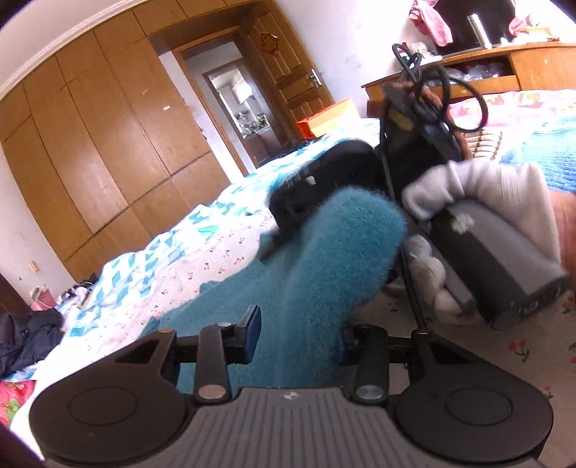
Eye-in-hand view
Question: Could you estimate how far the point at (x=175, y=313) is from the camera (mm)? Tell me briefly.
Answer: Around 355 mm.

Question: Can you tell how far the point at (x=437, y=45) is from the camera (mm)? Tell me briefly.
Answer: Roughly 1126 mm from the viewpoint.

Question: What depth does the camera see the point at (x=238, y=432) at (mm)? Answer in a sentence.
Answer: The point at (x=238, y=432) sits about 46 mm away.

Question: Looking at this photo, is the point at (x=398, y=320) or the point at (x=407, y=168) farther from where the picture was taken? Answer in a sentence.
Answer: I'd go with the point at (x=398, y=320).

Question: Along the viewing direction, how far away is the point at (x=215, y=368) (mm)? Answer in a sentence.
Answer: It's roughly 71 mm from the lens.

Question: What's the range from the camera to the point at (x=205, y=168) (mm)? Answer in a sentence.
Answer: Its depth is about 2120 mm.

